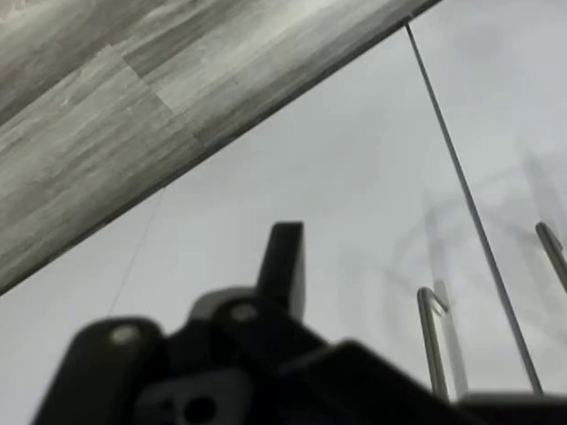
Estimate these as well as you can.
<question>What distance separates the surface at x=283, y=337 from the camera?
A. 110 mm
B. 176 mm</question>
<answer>A.</answer>
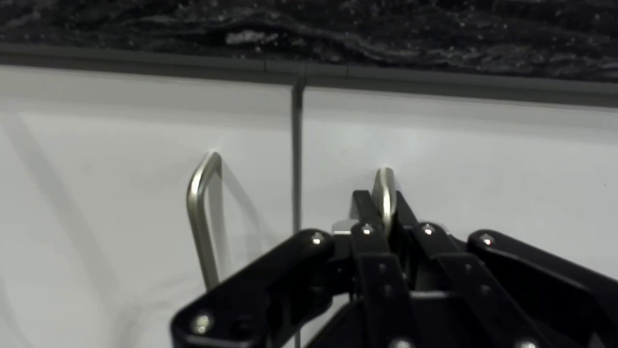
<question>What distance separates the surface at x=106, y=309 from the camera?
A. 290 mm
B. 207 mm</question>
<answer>B.</answer>
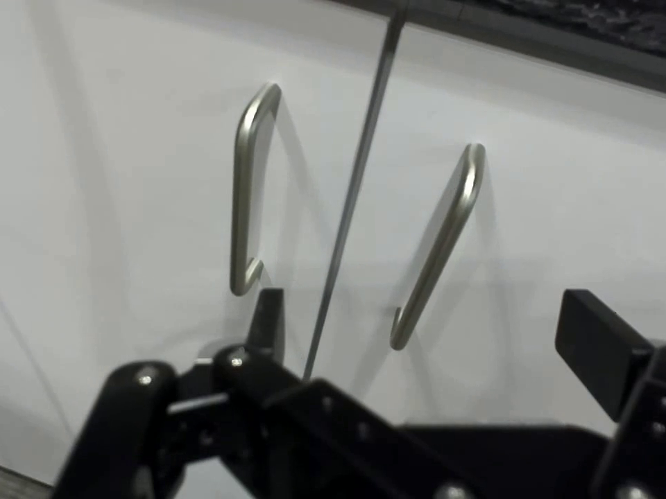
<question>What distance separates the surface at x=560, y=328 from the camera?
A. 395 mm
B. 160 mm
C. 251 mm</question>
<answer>B.</answer>
